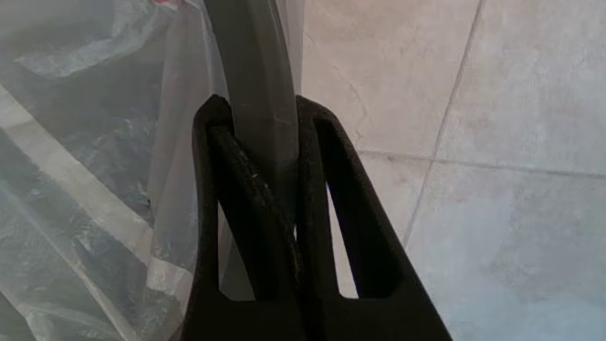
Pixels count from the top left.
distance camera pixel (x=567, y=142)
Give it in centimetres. Looks like 48.9 cm.
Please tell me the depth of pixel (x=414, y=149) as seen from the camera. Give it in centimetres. That's 46.8 cm.
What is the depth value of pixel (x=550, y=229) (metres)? Its depth is about 0.531 m.
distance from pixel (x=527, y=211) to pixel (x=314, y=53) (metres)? Somewhere around 0.239 m.
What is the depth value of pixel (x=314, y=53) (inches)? It's roughly 16.2 in from the lens.
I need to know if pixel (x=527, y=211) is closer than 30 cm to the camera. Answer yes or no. No
